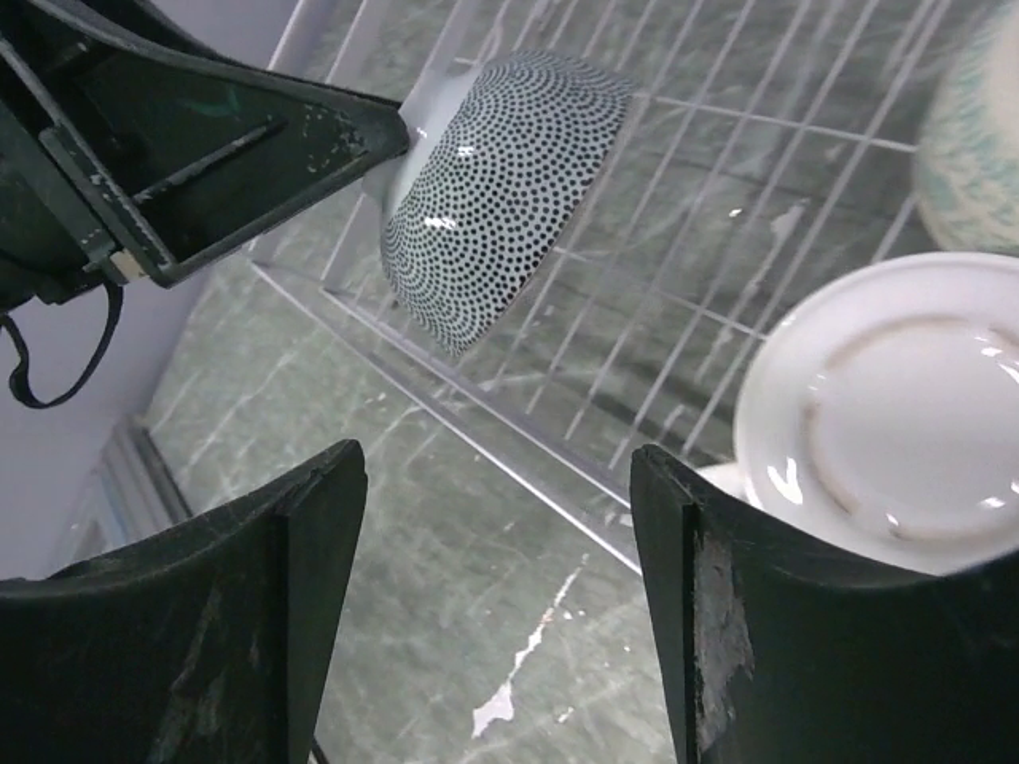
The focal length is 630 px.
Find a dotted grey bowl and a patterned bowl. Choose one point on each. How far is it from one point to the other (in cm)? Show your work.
Dotted grey bowl: at (500, 183), depth ≈ 17.4 cm
Patterned bowl: at (967, 155), depth ≈ 18.2 cm
Gap across the image ≈ 13.7 cm
Depth gap = 18.2 - 17.4 = 0.8 cm
Distance = √(gap across the image² + depth gap²) = √(13.7² + 0.8²) = 13.7 cm
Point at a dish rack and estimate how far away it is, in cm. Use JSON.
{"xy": [752, 183], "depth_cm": 30.9}
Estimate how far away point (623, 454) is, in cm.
32.2
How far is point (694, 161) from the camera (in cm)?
33.1
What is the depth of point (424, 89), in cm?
19.6
